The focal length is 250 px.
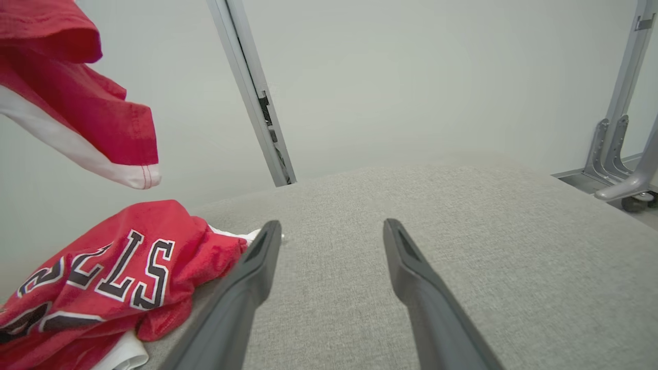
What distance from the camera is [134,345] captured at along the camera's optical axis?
0.197m

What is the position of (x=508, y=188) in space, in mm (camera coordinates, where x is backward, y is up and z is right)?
(-310, -6, 227)

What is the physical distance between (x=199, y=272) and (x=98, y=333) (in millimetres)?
81

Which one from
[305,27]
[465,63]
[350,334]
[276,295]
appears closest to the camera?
[350,334]

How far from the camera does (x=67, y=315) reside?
169 mm

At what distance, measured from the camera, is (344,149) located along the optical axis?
28.68 inches

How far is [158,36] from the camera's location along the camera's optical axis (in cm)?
56.0

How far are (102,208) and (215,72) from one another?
1.741 feet

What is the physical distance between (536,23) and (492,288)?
764mm

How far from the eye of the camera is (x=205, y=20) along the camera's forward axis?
0.558 m

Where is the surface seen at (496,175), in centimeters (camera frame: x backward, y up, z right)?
(-34.7, 1.2, 23.7)

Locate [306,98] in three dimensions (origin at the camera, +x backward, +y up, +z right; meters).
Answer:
(-0.657, 0.223, -0.051)

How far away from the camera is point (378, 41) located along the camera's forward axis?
60.9cm

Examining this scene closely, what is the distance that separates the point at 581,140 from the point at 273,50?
3.170 feet

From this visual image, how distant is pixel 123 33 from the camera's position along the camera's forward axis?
550 mm

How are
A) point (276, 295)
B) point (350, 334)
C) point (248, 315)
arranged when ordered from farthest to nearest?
point (276, 295)
point (350, 334)
point (248, 315)

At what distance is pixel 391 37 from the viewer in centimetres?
60.7

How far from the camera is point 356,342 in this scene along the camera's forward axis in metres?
0.176

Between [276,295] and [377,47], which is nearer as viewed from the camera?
[276,295]

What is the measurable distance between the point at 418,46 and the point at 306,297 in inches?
25.43

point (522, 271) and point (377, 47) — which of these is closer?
point (522, 271)

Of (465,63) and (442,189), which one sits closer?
(442,189)

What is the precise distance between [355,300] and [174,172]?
0.680 m
